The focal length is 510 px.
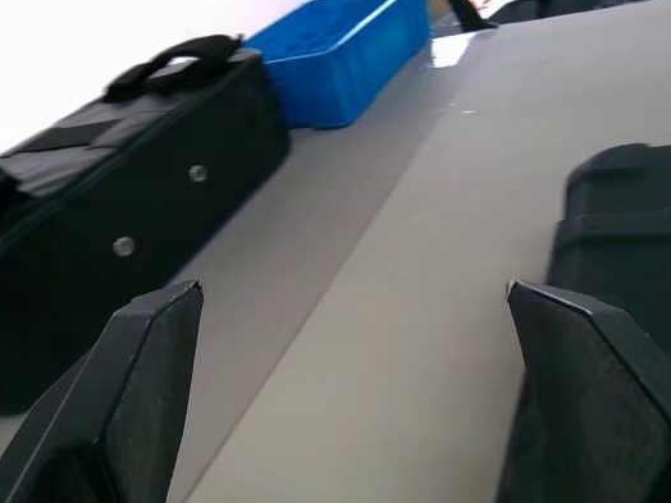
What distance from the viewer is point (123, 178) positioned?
33.6cm

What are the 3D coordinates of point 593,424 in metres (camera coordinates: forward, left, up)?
(0.075, -0.038, -0.026)

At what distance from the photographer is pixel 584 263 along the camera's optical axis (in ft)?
0.742

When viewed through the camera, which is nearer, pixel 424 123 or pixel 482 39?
pixel 424 123

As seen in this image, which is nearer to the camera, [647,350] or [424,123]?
[647,350]

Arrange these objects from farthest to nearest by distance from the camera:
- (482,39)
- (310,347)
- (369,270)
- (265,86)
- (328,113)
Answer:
(482,39)
(328,113)
(265,86)
(369,270)
(310,347)

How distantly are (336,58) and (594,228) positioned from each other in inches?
13.52

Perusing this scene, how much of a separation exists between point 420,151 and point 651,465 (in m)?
0.406

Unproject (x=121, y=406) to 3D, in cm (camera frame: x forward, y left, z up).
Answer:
(6.1, 2.7, -2.0)

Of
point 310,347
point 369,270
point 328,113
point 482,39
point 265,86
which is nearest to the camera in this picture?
point 310,347

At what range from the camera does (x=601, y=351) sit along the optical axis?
0.074 m

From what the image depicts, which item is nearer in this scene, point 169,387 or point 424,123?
point 169,387

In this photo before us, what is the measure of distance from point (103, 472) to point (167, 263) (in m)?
0.332

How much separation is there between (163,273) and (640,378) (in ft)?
1.146

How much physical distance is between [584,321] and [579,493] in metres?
0.026

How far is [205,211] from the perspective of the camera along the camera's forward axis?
409 millimetres

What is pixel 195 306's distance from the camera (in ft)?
0.315

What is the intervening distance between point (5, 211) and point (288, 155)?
11.37 inches

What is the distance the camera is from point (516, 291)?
10.6 cm

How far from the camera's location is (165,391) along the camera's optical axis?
0.251 feet

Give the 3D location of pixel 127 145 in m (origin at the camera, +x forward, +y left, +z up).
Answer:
(0.348, 0.145, 0.074)

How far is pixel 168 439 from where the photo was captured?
0.076 meters

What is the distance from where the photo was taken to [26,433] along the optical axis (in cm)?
5.8
